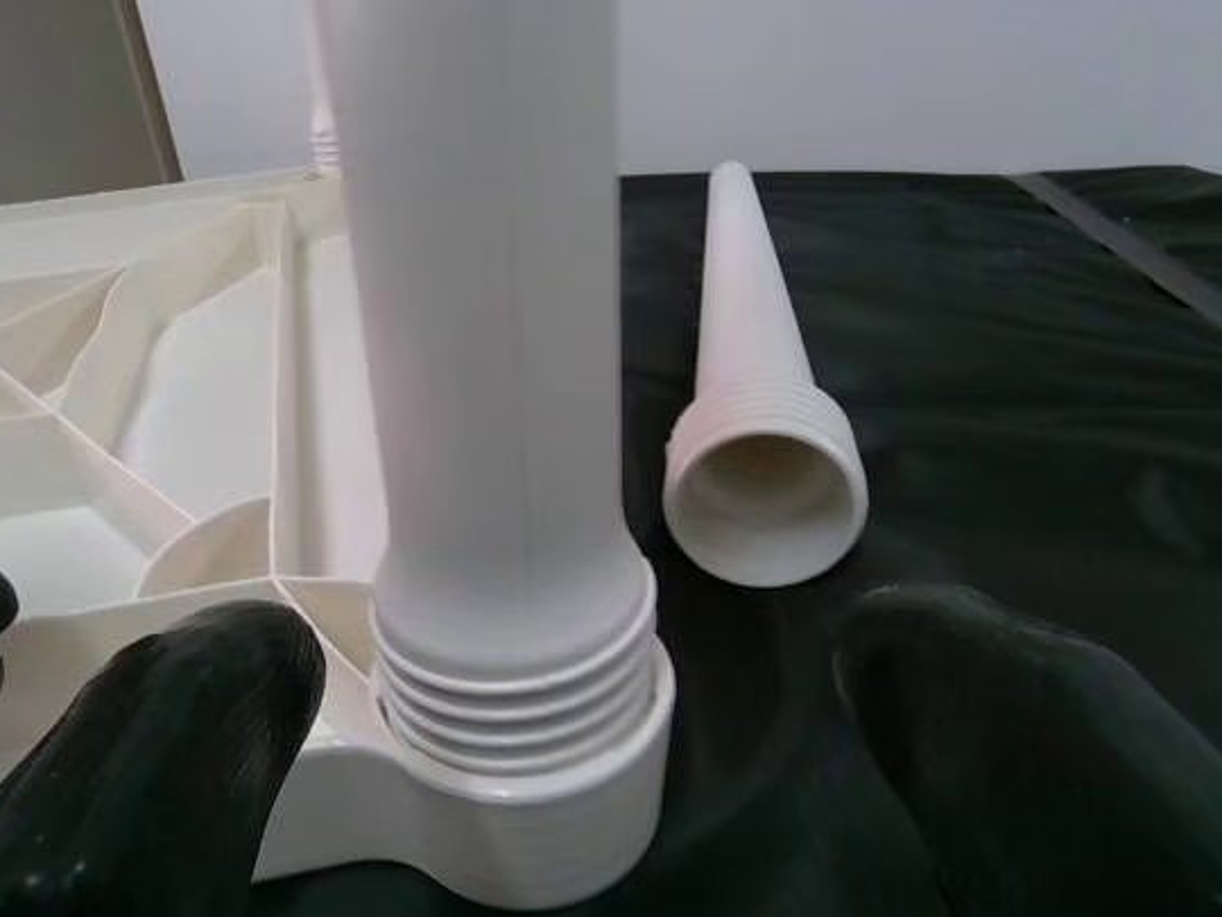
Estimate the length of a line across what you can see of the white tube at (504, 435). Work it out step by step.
True size ≈ 3.3 cm
Edges: (382, 446), (619, 426)
Size in pixels = √((619 − 382)² + (446 − 426)²) = 238 px
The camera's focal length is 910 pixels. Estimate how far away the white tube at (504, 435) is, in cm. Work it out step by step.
Distance from the camera = focal length × true size ÷ size in pixels = 910 × 3.3 ÷ 238 = 12.6 cm
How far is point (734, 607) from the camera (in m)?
0.241
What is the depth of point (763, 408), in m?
0.245
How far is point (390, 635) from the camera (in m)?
0.142
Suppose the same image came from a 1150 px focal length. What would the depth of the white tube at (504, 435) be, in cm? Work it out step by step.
Distance from the camera = focal length × true size ÷ size in pixels = 1150 × 3.3 ÷ 238 = 15.9 cm
